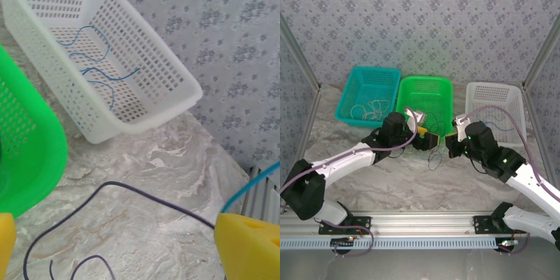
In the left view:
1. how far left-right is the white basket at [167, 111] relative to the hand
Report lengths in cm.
Something like 7.6 centimetres right.
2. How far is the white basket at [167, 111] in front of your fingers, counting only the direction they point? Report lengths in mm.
The white basket at [167, 111]: 248 millimetres.
